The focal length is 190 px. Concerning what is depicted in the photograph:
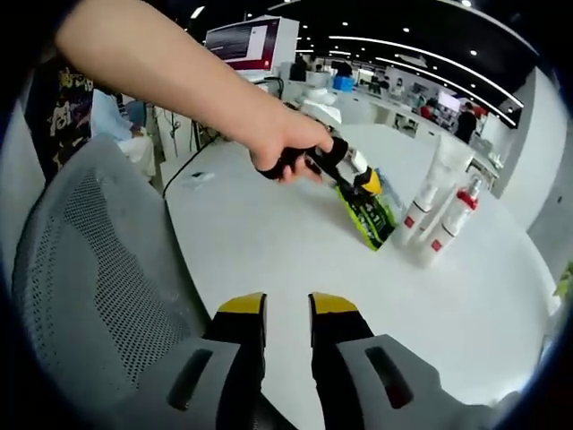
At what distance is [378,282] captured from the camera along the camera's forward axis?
0.223m

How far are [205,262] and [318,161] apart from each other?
0.683ft

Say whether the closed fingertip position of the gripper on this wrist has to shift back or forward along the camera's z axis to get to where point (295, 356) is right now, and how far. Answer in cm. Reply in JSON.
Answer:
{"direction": "forward", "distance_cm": 2.5}

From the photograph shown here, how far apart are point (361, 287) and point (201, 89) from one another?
28.2 centimetres

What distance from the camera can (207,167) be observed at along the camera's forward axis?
0.398 meters

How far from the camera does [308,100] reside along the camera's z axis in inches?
9.01

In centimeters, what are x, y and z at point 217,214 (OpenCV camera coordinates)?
(-11.5, 0.4, 29.2)

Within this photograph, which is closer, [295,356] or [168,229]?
[295,356]

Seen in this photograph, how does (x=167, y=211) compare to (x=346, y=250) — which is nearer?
(x=346, y=250)

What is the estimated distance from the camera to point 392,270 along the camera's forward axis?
0.237 metres

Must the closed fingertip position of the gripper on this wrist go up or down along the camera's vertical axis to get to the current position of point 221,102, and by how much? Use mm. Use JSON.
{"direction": "up", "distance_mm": 156}

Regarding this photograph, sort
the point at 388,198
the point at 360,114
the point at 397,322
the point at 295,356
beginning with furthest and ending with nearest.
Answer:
the point at 360,114 → the point at 388,198 → the point at 397,322 → the point at 295,356

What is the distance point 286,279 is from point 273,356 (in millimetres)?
95

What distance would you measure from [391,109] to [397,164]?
89.13 inches

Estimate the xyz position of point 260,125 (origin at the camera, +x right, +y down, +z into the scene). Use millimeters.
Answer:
(-27, -87, 175)

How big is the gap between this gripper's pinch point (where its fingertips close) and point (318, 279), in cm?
10.5

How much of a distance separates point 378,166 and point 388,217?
24.9cm

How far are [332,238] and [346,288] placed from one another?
8.3 centimetres

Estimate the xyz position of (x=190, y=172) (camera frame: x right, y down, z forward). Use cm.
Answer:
(-22.0, -8.9, 37.9)

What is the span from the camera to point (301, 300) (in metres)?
0.202

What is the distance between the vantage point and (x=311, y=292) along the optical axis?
0.690ft

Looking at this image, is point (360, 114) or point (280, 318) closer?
point (280, 318)

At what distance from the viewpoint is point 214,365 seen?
1.74 inches

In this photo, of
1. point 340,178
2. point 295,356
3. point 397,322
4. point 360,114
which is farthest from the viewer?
point 360,114

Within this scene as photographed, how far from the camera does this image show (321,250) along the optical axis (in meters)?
0.259

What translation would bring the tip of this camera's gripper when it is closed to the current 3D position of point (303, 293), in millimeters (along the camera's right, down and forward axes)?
(6, 41, 81)

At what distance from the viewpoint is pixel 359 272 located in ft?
0.768
